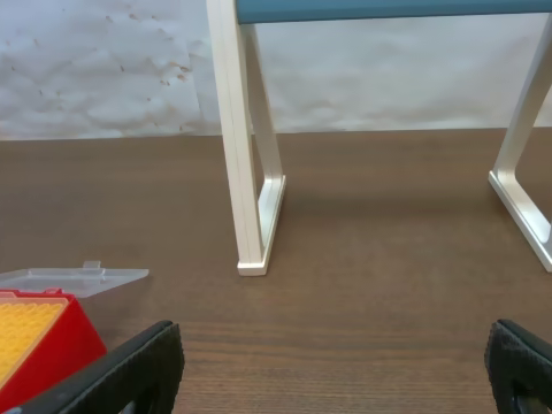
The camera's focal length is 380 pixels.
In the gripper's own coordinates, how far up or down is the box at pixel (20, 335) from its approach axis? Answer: 110 mm down
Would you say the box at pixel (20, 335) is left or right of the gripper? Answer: left
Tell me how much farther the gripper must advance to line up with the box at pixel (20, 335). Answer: ~96 mm
